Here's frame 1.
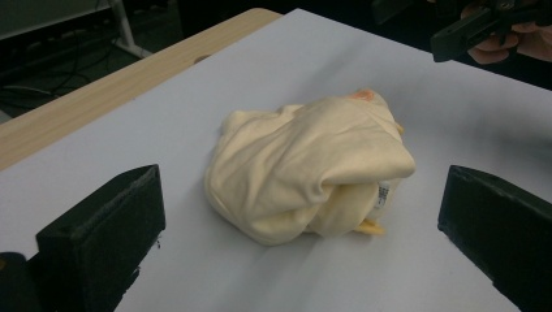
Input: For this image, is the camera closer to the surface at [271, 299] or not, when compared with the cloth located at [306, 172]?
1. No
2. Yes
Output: 1. No
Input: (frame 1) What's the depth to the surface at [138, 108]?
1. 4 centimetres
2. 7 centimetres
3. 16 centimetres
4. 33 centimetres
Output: 4. 33 centimetres
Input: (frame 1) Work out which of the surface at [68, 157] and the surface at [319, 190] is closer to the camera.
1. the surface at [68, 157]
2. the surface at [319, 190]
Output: 2. the surface at [319, 190]
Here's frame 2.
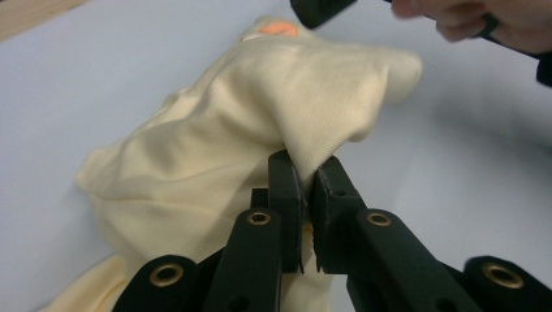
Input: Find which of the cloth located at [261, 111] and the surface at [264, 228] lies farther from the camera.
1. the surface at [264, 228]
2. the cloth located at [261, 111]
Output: 2. the cloth located at [261, 111]
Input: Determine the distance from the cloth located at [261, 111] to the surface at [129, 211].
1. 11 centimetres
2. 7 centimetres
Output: 2. 7 centimetres
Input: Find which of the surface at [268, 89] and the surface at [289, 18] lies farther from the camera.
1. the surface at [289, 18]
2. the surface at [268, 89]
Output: 1. the surface at [289, 18]
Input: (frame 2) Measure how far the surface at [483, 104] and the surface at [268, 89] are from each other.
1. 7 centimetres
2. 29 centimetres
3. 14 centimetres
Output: 2. 29 centimetres
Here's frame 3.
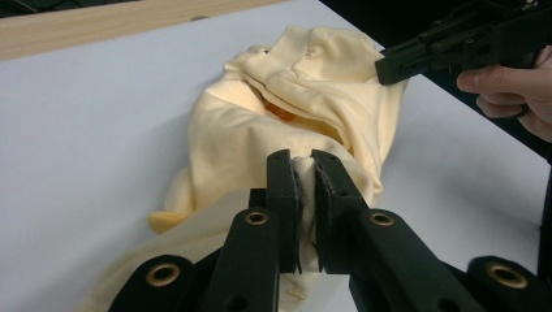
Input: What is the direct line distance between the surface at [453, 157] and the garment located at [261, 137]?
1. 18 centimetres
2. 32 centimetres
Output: 2. 32 centimetres
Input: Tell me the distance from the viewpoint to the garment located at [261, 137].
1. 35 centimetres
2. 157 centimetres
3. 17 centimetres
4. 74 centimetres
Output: 3. 17 centimetres
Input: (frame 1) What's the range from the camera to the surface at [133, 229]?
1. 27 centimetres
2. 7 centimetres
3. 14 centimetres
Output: 2. 7 centimetres
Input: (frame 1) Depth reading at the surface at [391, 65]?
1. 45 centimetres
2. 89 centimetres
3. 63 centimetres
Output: 1. 45 centimetres
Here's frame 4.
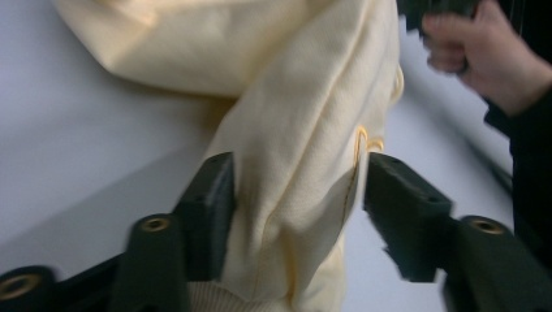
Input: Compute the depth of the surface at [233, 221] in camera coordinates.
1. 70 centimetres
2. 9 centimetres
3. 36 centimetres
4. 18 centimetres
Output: 2. 9 centimetres
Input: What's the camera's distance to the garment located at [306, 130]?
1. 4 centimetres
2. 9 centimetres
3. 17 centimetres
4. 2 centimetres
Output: 2. 9 centimetres
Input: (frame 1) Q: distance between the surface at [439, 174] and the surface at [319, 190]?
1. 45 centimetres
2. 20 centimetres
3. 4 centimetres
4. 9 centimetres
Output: 2. 20 centimetres
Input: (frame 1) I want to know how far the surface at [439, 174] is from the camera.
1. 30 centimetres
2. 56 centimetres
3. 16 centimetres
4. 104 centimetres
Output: 1. 30 centimetres
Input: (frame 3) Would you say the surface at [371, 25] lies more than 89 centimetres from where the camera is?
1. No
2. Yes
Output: 1. No
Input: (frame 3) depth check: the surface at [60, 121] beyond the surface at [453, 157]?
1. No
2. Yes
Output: 1. No
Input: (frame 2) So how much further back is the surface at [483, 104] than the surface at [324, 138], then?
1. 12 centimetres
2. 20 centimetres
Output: 2. 20 centimetres
